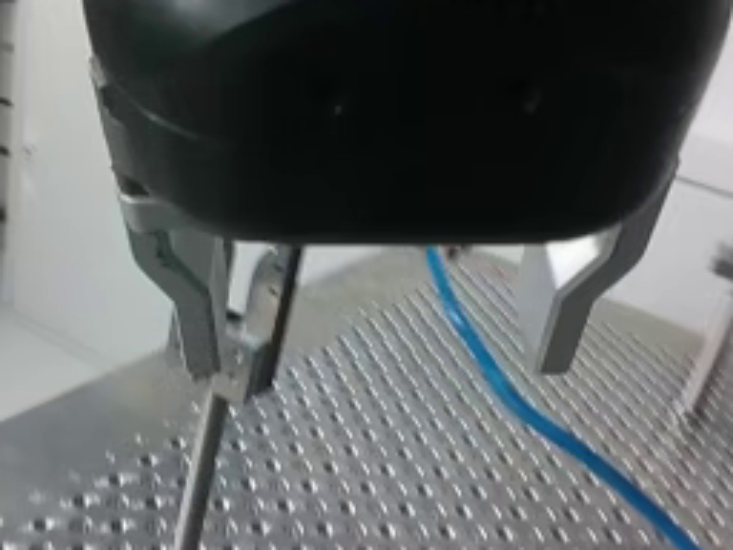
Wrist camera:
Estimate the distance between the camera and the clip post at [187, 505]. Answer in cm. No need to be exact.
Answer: 26
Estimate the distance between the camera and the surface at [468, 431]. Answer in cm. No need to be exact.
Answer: 47
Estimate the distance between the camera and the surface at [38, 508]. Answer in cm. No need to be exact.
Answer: 33
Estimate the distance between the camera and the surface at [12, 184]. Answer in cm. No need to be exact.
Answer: 168
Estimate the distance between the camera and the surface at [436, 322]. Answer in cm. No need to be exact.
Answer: 59
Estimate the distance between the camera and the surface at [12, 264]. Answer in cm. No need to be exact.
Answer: 174
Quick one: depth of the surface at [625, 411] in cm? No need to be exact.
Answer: 54
